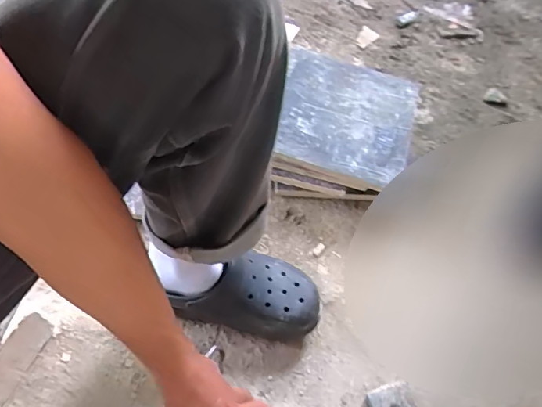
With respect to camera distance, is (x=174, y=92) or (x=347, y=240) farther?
(x=347, y=240)

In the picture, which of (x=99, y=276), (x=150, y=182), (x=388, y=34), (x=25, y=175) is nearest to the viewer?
(x=25, y=175)

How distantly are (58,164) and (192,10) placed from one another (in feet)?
0.371

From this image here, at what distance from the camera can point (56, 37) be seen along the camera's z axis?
25.7 centimetres

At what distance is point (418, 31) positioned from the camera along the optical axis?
44.95 inches

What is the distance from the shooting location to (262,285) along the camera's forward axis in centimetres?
64.1

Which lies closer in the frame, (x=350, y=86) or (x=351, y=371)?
(x=351, y=371)

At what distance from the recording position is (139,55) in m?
0.256

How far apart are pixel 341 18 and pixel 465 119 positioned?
376mm

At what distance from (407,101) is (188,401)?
64.6 cm

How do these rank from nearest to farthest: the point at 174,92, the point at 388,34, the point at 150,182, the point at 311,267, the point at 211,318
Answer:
the point at 174,92
the point at 150,182
the point at 211,318
the point at 311,267
the point at 388,34

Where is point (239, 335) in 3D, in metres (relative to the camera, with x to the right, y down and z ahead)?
(-0.047, 0.195, 0.676)

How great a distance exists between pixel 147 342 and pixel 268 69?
23.9cm

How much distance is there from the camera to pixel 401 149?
0.786 metres

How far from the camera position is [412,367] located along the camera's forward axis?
2.236 ft

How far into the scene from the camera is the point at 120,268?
1.025 feet

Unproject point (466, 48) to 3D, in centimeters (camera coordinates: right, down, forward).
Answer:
(48.3, -38.5, 116.0)

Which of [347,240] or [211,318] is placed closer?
[211,318]

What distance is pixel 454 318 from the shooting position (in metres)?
0.743

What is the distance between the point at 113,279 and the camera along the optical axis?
1.043ft

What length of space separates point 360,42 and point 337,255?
564 mm

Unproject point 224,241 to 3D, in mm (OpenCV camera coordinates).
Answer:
(-51, 41, 493)

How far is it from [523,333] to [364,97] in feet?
1.532
